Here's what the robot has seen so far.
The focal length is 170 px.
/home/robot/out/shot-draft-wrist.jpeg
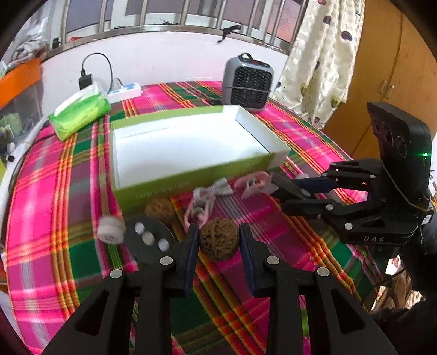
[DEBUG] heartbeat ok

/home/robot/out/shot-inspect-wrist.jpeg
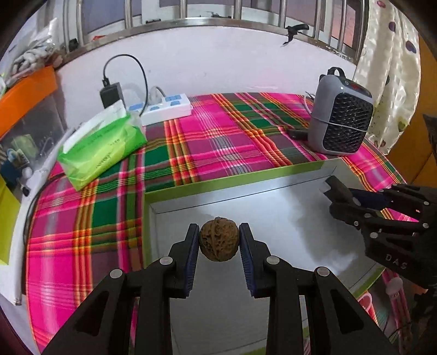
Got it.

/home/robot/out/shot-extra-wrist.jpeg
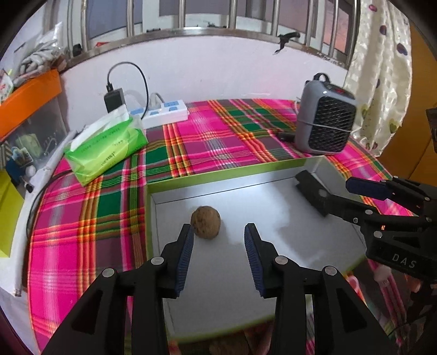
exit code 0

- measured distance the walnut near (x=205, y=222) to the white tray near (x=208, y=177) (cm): 5.2
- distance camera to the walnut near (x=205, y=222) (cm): 14.7
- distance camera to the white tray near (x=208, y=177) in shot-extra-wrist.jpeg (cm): 18.0
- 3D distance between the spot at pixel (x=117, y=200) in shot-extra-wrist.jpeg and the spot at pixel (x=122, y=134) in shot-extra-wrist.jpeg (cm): 11.0
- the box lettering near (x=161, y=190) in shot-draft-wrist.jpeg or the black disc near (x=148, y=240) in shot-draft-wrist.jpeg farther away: box lettering
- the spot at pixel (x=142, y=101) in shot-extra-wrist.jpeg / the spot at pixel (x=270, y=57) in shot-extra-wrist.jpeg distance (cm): 40.9
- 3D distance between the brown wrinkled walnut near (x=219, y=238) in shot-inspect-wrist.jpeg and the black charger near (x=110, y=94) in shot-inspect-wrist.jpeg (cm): 31.2
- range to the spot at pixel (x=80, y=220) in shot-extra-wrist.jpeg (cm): 16.2
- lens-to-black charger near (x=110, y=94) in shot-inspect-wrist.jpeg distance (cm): 23.0
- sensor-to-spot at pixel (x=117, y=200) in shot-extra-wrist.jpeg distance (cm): 18.9
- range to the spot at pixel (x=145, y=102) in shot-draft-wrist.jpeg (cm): 34.5
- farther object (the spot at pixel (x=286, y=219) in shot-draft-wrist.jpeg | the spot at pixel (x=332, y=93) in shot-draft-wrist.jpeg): spot at pixel (x=332, y=93) in shot-draft-wrist.jpeg
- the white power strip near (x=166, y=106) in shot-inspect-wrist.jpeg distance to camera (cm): 28.5
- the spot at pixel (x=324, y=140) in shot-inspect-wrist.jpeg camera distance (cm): 21.1
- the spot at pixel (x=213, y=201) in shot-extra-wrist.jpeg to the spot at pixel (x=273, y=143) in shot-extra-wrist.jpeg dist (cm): 17.0
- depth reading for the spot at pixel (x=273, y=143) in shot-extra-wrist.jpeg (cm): 28.6
